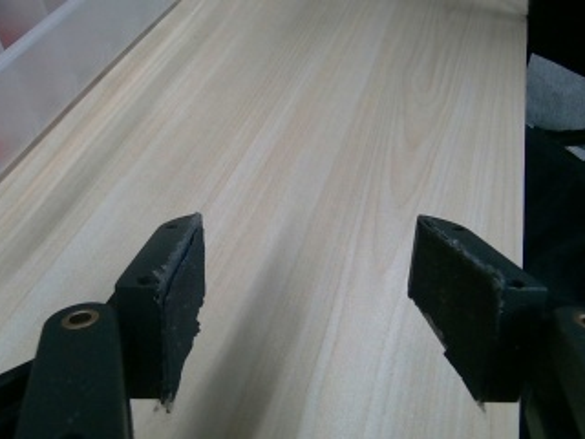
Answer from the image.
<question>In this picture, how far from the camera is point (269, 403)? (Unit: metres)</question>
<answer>0.139 metres</answer>
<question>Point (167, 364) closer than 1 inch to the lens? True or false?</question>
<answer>false</answer>
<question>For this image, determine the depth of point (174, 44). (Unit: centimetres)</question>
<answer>21.5 centimetres</answer>
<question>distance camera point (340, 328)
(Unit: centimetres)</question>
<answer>16.0 centimetres</answer>
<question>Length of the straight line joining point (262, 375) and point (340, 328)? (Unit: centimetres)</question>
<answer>3.7 centimetres</answer>
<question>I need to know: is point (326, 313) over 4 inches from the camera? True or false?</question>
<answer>true</answer>
